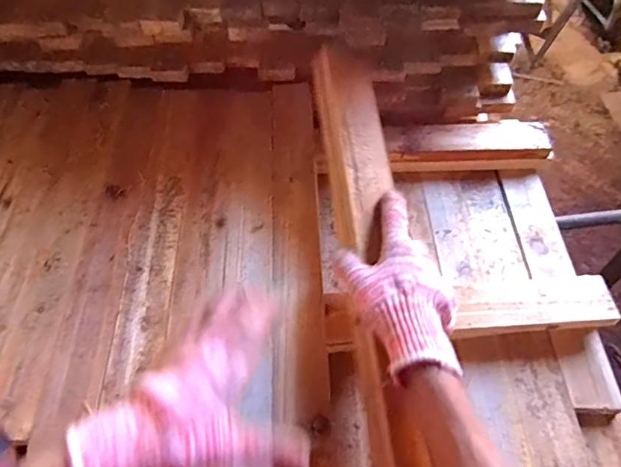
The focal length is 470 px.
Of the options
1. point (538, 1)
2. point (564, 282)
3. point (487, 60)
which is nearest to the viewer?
point (564, 282)

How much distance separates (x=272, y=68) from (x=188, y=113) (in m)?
0.138

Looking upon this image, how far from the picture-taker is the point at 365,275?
1.328 ft

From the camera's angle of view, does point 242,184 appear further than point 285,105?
No

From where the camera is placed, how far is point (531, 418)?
479mm

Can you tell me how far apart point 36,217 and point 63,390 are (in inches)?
8.73

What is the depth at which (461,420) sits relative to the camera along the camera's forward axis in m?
0.329

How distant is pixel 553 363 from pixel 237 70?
0.558 meters

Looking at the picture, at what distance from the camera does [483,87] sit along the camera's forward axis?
70.6cm

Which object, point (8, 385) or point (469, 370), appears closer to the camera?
point (8, 385)

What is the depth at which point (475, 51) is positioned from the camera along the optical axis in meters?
0.687

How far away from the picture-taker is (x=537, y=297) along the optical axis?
1.691 ft

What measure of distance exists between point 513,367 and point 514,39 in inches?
18.69

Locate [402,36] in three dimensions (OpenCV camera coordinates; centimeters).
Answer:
(12.3, -26.2, 64.0)

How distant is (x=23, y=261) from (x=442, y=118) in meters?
0.584

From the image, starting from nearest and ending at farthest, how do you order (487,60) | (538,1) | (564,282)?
(564,282) → (538,1) → (487,60)

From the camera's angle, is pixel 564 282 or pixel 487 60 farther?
pixel 487 60

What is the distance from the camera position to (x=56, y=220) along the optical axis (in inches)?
21.28

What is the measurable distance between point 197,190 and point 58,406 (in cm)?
26.8

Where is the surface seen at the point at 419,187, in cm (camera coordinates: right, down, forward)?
(15.1, -6.4, 66.2)

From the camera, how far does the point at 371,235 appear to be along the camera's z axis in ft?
1.520

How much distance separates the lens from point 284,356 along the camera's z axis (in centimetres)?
44.4

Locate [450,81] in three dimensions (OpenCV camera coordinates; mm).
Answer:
(200, -216, 686)
